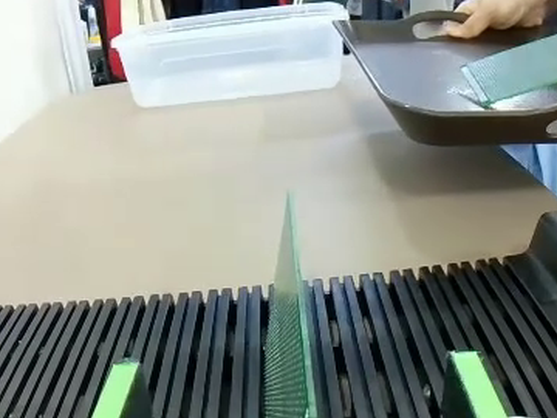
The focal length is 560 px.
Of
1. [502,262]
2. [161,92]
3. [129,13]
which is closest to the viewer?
[502,262]

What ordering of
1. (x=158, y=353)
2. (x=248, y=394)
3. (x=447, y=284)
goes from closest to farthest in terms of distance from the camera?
(x=248, y=394) < (x=158, y=353) < (x=447, y=284)

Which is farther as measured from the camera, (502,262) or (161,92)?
(161,92)

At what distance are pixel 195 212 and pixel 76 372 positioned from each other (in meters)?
0.20

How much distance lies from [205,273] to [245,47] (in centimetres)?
45.3

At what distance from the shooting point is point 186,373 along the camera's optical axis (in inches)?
9.28

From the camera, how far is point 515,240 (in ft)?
1.09

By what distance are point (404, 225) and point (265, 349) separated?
0.16 m

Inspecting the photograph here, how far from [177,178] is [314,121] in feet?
0.63

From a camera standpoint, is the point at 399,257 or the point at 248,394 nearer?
the point at 248,394

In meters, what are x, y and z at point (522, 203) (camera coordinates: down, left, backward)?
(-0.004, -0.177, -0.380)

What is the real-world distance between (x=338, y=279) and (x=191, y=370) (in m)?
0.10

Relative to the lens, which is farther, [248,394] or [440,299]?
[440,299]

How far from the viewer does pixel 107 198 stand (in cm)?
47.3

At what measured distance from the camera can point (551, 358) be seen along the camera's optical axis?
221 millimetres

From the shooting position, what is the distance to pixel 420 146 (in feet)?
1.67

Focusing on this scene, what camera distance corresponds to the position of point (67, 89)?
2.00 metres

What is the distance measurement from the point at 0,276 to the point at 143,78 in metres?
0.45

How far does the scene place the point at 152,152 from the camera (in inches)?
22.65

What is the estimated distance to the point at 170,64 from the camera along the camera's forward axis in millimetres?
730

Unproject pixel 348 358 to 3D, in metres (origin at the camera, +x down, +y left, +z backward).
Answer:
(0.066, -0.031, -0.240)

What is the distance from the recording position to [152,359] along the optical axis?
0.814 feet

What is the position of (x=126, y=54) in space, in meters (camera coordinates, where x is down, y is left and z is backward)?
(-0.210, 0.208, -0.724)
